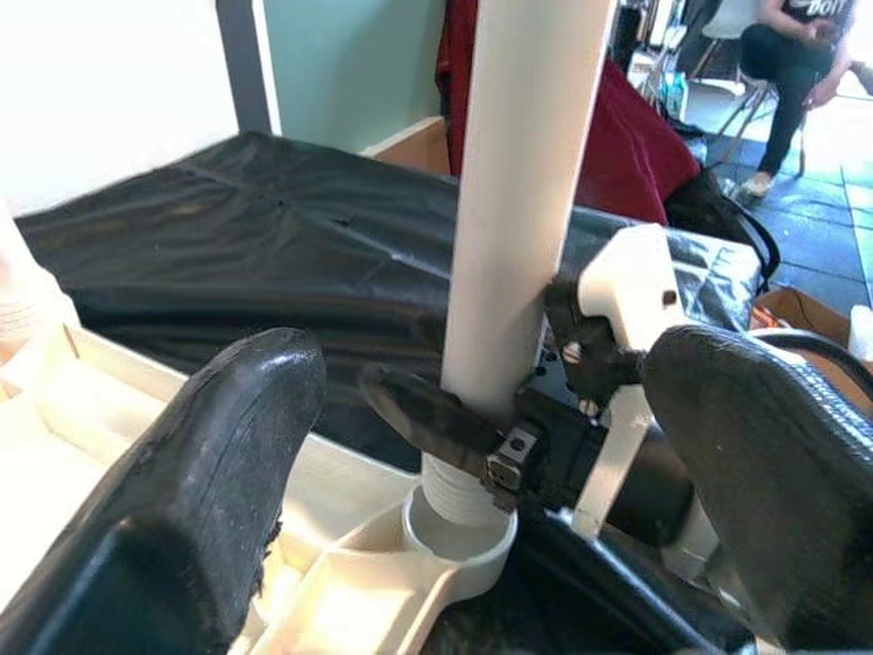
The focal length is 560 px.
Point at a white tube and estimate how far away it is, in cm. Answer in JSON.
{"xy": [538, 60], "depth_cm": 15.6}
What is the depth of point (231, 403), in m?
0.069
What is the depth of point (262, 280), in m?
0.532
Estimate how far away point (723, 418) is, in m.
0.079
